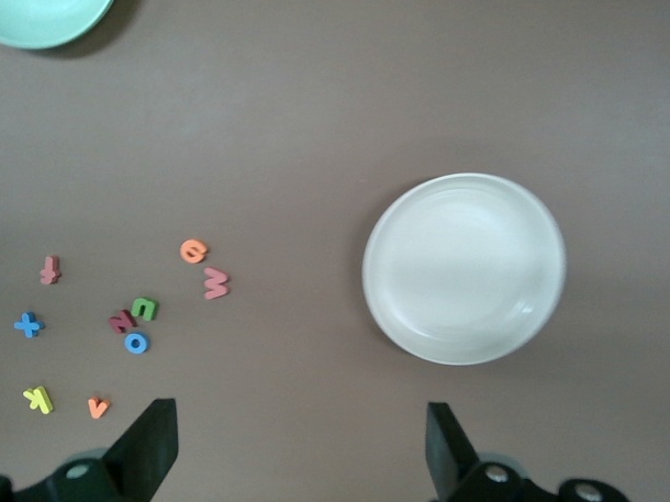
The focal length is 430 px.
Tell me how far into the scene the spot at 368,164 sits, measured from the camera. Reply in plain English.
In camera coordinates, the spot at 368,164 has a depth of 43.9 centimetres.

In this picture, how far from the camera is the beige plate at 464,268? Reply in plain English.
From the lens, the beige plate at 464,268 is about 44.7 centimetres away.

Checking: how far is the beige plate at 464,268 from the spot at 566,322? Reply in plain English.
The segment joining the beige plate at 464,268 and the spot at 566,322 has a length of 12.8 centimetres.

In this picture, how far from the camera is the spot at 168,483? Reply in plain English.
The spot at 168,483 appears at a camera distance of 52.1 centimetres.

Along the viewing direction, how far away is the spot at 312,324? Reply in plain English.
Seen from the camera, the spot at 312,324 lies at a depth of 47.3 centimetres.

Taking depth into account, what's the distance between the spot at 312,324 and the spot at 559,467? Reply in plain English.
The vector from the spot at 312,324 to the spot at 559,467 has a length of 32.9 centimetres.

Find the depth of the spot at 336,363. Reply in plain English.
The depth at the spot at 336,363 is 47.9 centimetres.

